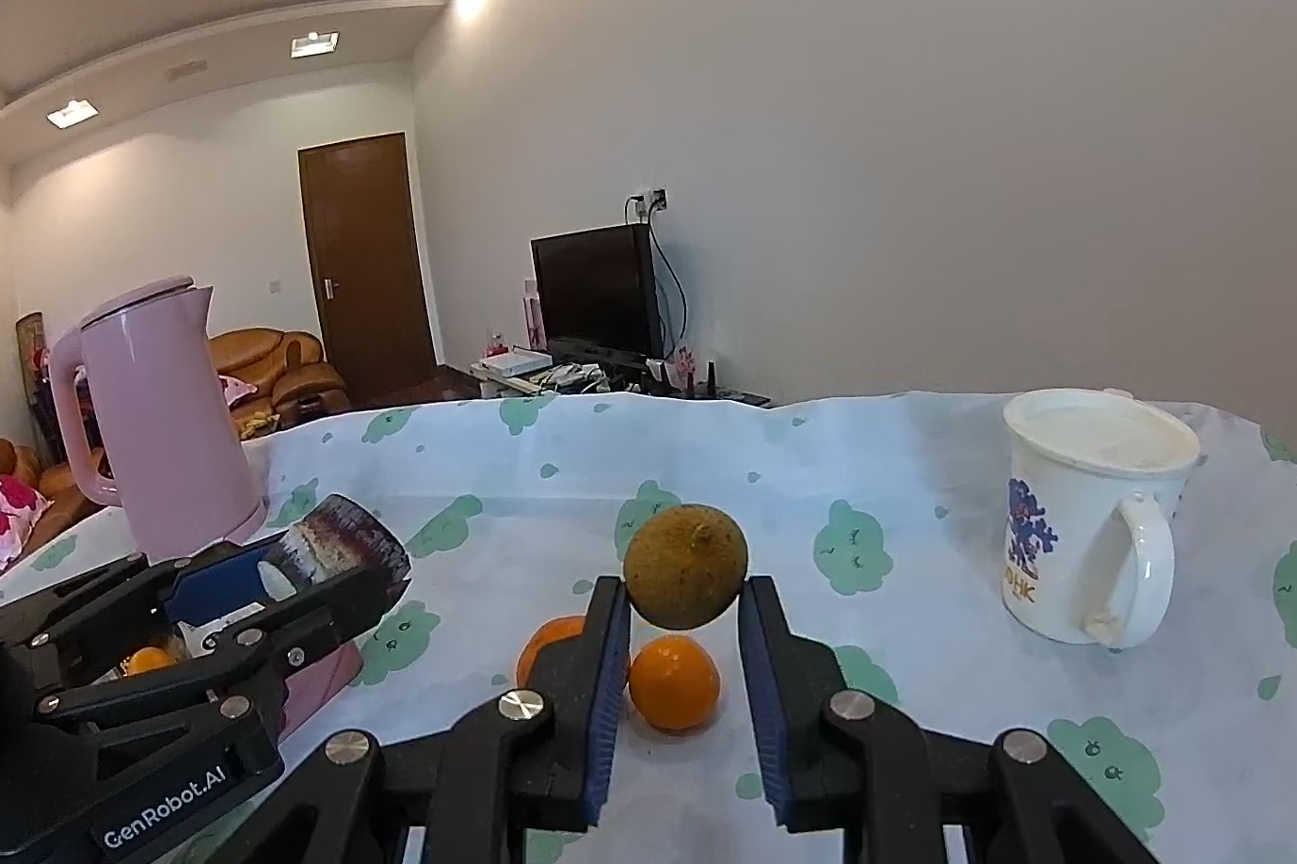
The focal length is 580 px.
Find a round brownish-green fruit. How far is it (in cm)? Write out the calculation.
Position in the image: (684, 559)
Opposite edges: (686, 504), (686, 630)
Size in pixels = 630 - 504 = 126 px
Real size ~ 2.6 cm
Distance from the camera = focal length * real size / size in pixels = 580 * 2.6 / 126 = 12.0 cm
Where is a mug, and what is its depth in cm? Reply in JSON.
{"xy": [1103, 465], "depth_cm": 17.7}
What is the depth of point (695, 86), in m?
1.52
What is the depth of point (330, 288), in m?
3.64
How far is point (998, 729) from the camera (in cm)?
17.9
